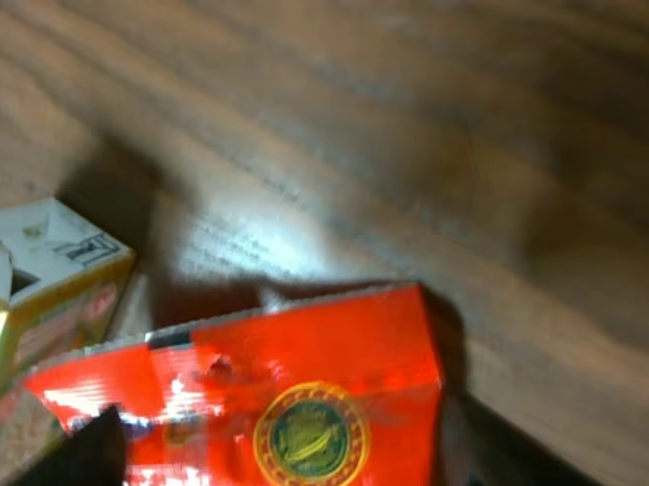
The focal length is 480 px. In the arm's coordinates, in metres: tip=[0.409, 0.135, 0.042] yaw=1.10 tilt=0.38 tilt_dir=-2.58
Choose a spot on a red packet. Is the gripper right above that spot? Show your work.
Red packet: pixel (276, 403)
Where the gripper would land: (308, 379)
Error right in the picture ≈ -0.007 m
Error up in the picture ≈ -0.006 m
Picture right, in the arm's axes = (cos(yaw), sin(yaw)) = (cos(1.10), sin(1.10)) = (0.454, 0.891)
Picture up, in the arm's axes = (-sin(yaw), cos(yaw)) = (-0.891, 0.454)
Move = error right × picture right + error up × picture up = -0.007 × (0.454, 0.891) + (-0.006) × (-0.891, 0.454) = (0.002, -0.009) m
New position = tip + move = (0.409, 0.135) + (0.002, -0.009) = (0.411, 0.126) m
Length of the move = √(0.002² + (-0.009)²) = 0.009 m
Lined up (within 0.02 m)? 0.009 < 0.02, so yes
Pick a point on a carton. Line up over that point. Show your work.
Carton: pixel (6, 279)
Where the gripper would land: (308, 379)
Error right in the picture ≈ -0.073 m
Error up in the picture ≈ 0.024 m
Picture right, in the arm's axes = (cos(yaw), sin(yaw)) = (cos(1.10), sin(1.10)) = (0.454, 0.891)
Picture up, in the arm's axes = (-sin(yaw), cos(yaw)) = (-0.891, 0.454)
Move = error right × picture right + error up × picture up = -0.073 × (0.454, 0.891) + 0.024 × (-0.891, 0.454) = (-0.055, -0.054) m
New position = tip + move = (0.409, 0.135) + (-0.055, -0.054) = (0.354, 0.081) m
Length of the move = √((-0.055)² + (-0.054)²) = 0.077 m
Already lined up (within 0.02 m)? 0.077 ≥ 0.02, so no
